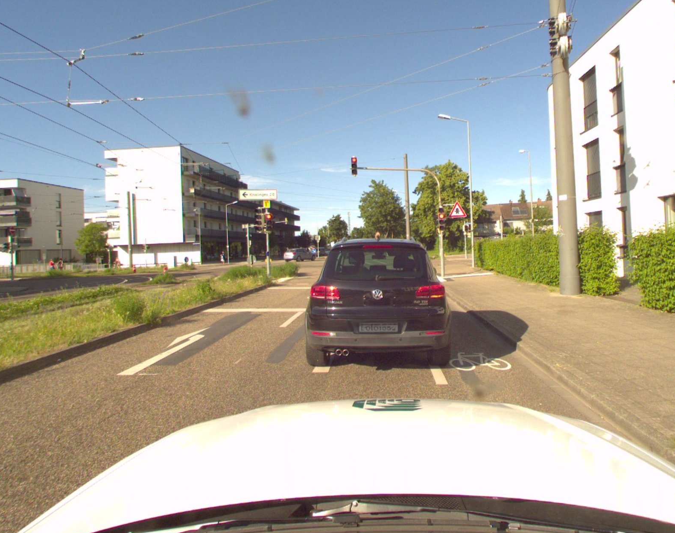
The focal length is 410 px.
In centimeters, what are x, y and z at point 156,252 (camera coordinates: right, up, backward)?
(-2518, 210, -6195)

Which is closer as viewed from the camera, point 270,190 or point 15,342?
point 15,342

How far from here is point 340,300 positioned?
4794 mm

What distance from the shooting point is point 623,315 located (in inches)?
279

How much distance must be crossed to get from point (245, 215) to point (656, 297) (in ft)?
258

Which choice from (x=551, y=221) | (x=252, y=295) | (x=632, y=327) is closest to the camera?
(x=632, y=327)

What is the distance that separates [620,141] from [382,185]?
2161 inches

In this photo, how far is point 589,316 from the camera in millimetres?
7161

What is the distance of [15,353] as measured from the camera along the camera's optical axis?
587cm

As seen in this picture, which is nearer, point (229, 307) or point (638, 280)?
point (638, 280)

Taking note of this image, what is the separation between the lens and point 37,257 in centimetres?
6751

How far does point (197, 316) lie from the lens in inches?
382

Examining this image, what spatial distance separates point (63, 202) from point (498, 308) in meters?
79.8

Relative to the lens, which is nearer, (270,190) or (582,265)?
(582,265)

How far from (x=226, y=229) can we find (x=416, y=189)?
119ft

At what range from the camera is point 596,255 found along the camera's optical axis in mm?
9748

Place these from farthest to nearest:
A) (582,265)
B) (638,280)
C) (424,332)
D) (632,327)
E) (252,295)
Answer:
(252,295), (582,265), (638,280), (632,327), (424,332)

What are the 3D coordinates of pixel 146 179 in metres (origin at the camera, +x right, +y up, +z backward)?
(-25.92, 12.08, -59.61)

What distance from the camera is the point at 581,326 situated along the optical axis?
6.50 m

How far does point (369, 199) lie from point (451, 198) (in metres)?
22.6

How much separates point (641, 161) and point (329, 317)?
13289 millimetres

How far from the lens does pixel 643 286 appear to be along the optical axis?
25.8 ft

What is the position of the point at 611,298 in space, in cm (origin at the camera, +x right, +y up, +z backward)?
(629, -73, -892)
